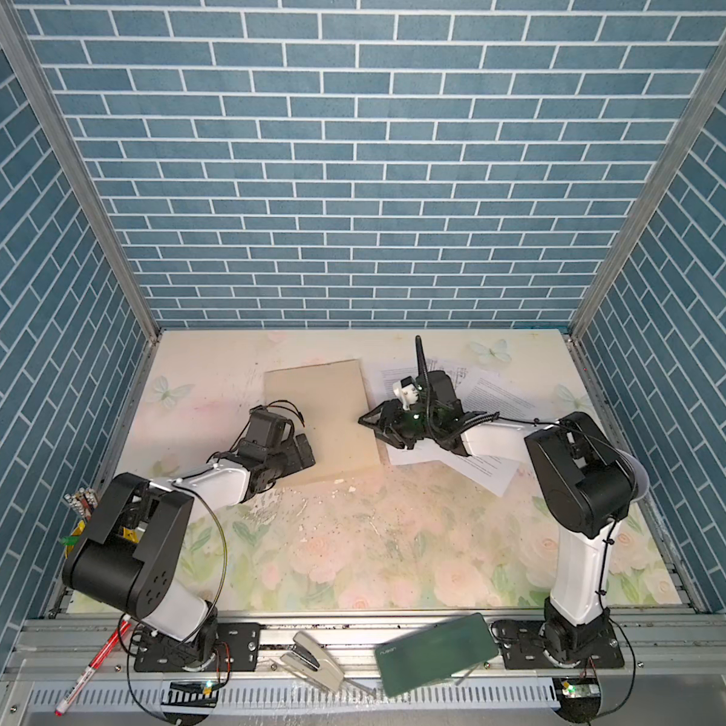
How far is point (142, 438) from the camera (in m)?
1.03
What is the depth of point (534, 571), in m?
0.84
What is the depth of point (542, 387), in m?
1.12
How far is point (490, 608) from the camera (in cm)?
81.2
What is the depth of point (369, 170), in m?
0.93
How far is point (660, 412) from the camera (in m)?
0.95
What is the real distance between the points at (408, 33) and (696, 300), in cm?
72.1
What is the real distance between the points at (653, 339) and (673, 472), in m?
0.28
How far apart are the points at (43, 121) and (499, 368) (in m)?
1.12
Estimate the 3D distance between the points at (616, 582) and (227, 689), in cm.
71.1
